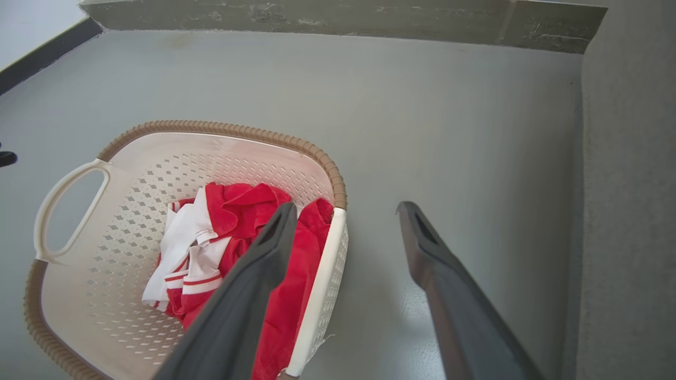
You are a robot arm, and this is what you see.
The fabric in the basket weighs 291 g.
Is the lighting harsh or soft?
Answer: The lighting is soft and fairly even, with only faint shadows and reflections on the floor.
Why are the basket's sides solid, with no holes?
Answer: They aren't solid; the sides are covered in small holes.
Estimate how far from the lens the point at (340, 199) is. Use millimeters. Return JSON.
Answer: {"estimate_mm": 187}
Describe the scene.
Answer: A pale perforated basket with a brownish rim sits on a smooth grey floor, holding crumpled red and white fabric. Two dark gripper fingers reach in from the bottom of the view. A low greenish-grey strip runs along the top, and a grey surface stands on the right.
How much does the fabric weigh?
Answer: 291 g
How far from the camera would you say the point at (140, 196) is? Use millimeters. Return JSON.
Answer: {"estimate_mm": 300}
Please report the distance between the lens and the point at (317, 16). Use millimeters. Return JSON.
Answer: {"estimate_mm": 471}
